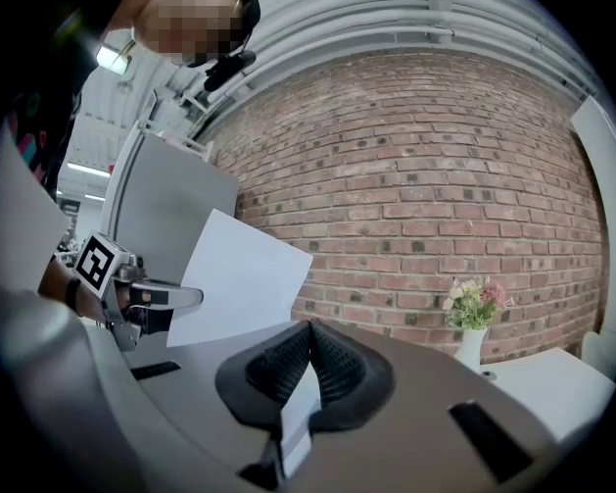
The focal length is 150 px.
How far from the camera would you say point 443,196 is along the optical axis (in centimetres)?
39.1

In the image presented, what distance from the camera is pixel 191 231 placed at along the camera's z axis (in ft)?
1.761

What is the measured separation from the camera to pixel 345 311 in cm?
51.2

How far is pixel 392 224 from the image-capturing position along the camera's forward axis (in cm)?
46.7

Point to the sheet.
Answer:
(240, 284)

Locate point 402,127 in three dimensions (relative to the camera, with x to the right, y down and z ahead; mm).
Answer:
(397, -498, 455)

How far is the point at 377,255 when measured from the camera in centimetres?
48.2

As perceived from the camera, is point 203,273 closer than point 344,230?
Yes

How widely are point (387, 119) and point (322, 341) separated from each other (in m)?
0.817

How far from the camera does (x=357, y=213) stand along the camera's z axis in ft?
1.715

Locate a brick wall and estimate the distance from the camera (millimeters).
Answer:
(436, 190), 403 millimeters

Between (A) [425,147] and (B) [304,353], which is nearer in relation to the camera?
(B) [304,353]

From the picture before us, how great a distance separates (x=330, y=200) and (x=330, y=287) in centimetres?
34.3

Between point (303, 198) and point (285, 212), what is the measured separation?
0.105 metres

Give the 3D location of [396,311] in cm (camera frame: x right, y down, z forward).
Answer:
(29.9, 22.1, 43.6)

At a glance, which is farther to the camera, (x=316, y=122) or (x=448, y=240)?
(x=316, y=122)

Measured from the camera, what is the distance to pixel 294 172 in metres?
0.667

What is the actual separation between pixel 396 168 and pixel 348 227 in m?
0.298

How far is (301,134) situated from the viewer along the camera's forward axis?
67.5 cm
